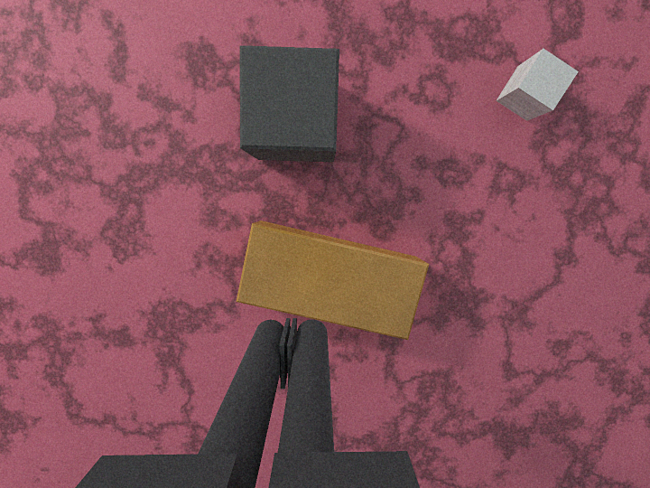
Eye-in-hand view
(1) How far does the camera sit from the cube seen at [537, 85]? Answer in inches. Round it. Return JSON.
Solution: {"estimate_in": 6}
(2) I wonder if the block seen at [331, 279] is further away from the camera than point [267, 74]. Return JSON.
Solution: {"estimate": true}
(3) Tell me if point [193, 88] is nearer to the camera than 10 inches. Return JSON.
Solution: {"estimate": true}
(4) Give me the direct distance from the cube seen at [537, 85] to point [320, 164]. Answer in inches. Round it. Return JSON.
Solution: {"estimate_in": 4}
